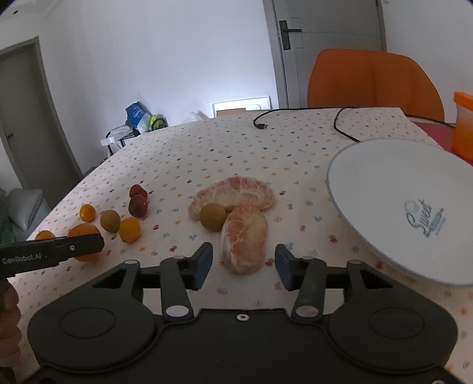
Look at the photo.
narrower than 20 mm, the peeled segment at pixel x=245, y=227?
No
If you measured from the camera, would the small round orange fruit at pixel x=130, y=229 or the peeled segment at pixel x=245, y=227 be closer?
The peeled segment
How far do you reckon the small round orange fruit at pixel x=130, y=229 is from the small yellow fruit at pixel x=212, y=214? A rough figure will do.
89 mm
